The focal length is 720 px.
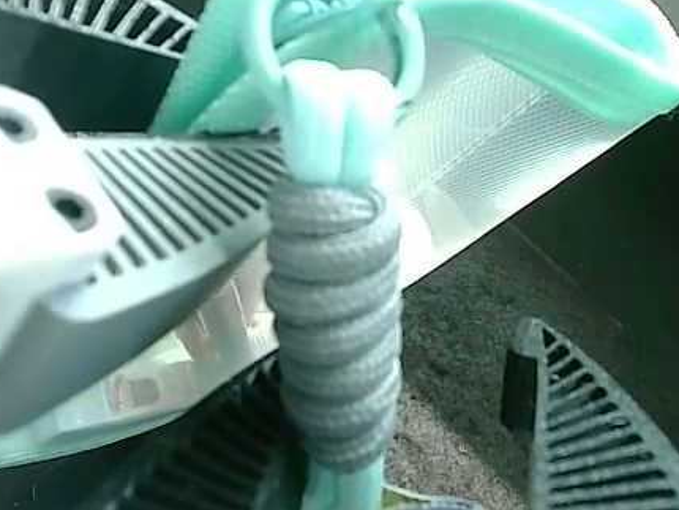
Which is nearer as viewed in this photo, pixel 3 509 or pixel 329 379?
pixel 329 379

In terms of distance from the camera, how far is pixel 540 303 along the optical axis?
13.59 inches

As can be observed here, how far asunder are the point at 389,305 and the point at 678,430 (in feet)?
0.925

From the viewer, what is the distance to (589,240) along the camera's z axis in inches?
14.43

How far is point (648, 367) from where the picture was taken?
1.115 feet

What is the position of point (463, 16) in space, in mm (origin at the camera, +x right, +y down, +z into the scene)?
(21, -40, 120)

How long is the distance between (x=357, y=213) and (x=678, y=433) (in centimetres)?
29.3

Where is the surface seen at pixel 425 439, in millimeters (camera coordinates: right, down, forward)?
(37, 78, 307)

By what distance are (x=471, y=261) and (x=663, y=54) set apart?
22.3 centimetres

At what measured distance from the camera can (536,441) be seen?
0.099 m

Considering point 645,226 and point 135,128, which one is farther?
point 645,226

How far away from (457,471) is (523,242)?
120mm

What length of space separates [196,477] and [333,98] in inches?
1.99

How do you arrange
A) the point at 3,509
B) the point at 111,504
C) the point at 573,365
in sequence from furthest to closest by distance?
1. the point at 3,509
2. the point at 573,365
3. the point at 111,504

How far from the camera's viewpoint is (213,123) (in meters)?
0.125

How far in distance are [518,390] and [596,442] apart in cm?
2.2

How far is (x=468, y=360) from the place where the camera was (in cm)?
32.6

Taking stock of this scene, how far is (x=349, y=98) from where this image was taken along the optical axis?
0.296ft

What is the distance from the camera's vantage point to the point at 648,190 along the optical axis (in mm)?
389

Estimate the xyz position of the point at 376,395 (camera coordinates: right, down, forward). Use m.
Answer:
(0.005, 0.020, 0.103)

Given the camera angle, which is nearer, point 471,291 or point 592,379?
point 592,379

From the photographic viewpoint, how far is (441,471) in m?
0.302

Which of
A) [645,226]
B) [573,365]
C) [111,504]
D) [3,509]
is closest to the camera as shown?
[111,504]
